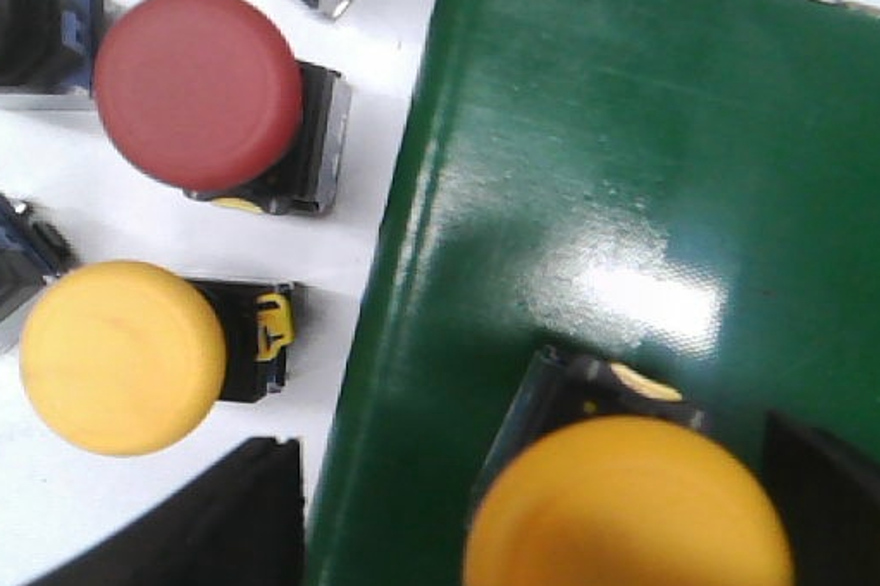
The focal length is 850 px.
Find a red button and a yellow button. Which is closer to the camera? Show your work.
Red button: pixel (197, 73), depth ≈ 16.2 cm
Yellow button: pixel (629, 564), depth ≈ 9.5 cm
Depths: 9.5 < 16.2
Closer: yellow button
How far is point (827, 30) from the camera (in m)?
0.17
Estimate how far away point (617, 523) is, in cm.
9.5
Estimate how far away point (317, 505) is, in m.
0.17
